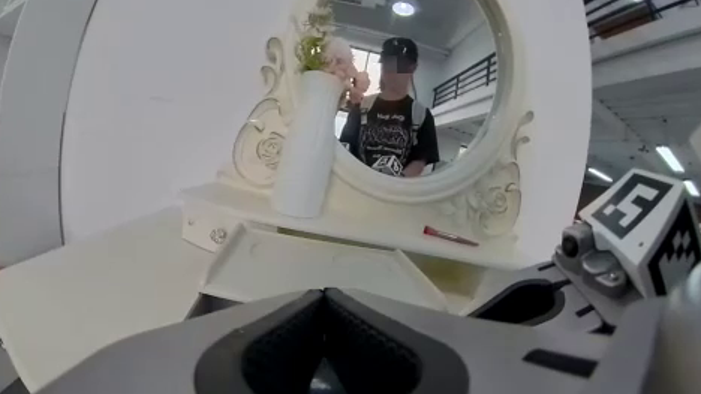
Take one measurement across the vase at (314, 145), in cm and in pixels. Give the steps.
True size ≈ 7.9 cm
Opposite edges: (287, 139), (335, 150)
Apparent size = √((335 - 287)² + (150 - 139)²) = 49 px
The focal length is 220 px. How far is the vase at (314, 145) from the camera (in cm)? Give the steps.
Depth = focal length × true size / apparent size = 220 × 7.9 / 49 = 35.5 cm
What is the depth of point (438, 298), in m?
0.21
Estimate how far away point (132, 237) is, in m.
0.33
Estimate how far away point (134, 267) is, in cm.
26.0
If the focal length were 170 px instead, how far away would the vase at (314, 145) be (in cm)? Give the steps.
Depth = focal length × true size / apparent size = 170 × 7.9 / 49 = 27.4 cm
